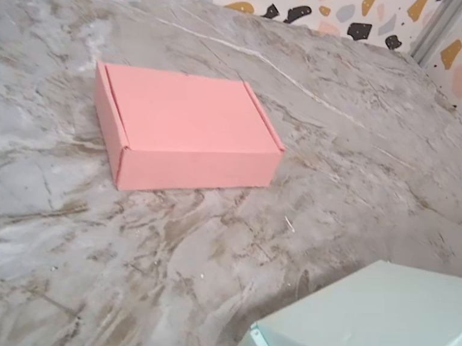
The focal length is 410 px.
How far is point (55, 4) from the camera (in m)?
0.455
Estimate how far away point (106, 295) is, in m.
0.275
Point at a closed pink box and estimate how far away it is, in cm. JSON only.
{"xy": [188, 125], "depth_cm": 35.0}
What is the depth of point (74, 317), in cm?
25.8
